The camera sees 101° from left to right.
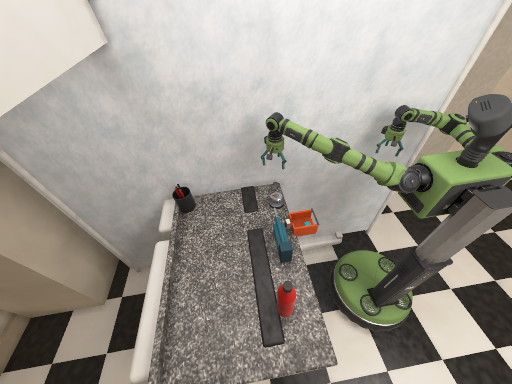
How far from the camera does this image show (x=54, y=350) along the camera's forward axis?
1606mm

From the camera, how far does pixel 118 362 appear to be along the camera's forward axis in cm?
152.8

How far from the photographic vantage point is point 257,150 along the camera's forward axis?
119.6 cm

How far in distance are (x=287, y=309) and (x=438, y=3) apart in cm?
131.8

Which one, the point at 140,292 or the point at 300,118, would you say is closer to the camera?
the point at 300,118

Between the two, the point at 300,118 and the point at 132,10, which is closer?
the point at 132,10

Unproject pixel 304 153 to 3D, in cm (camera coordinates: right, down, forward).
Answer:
(29.2, -23.2, 126.3)

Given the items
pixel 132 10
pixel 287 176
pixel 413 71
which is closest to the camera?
pixel 132 10

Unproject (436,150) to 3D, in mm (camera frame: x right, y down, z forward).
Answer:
(1861, -428, 2160)

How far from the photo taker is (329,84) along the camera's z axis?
98.6cm

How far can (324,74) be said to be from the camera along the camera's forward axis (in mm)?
950

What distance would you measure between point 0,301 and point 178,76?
2.052 meters

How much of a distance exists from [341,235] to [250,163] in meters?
1.256

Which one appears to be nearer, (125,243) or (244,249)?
(244,249)

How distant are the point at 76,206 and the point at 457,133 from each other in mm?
2142

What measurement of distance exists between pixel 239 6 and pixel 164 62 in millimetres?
346

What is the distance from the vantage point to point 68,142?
1001 millimetres

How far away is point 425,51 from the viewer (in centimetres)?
94.2

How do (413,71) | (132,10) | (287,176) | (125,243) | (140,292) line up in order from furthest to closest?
1. (140,292)
2. (125,243)
3. (287,176)
4. (413,71)
5. (132,10)

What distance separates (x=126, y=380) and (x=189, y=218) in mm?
1271

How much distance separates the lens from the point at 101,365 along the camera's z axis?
1.525 metres

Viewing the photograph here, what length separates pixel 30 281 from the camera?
1358 millimetres

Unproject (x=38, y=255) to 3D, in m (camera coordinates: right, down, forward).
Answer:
(-1.365, 0.398, 1.315)
